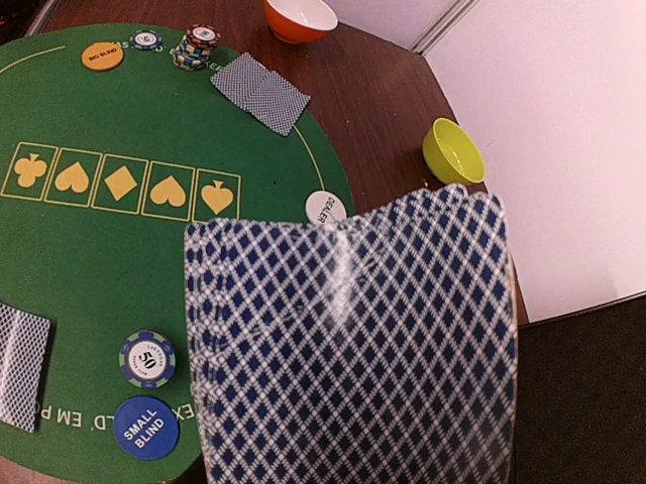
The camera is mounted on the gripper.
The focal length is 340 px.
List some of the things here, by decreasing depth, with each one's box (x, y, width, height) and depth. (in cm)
- yellow-green bowl: [423, 118, 63, 67], 51.5 cm
- orange bowl: [263, 0, 75, 44], 39.0 cm
- poker chip: [129, 30, 34, 20], 31.9 cm
- poker chip: [172, 24, 49, 48], 31.4 cm
- orange big blind button: [82, 42, 42, 30], 28.5 cm
- green poker mat: [0, 24, 354, 459], 26.2 cm
- poker chip: [119, 331, 57, 58], 20.1 cm
- poker chip: [113, 396, 67, 65], 19.6 cm

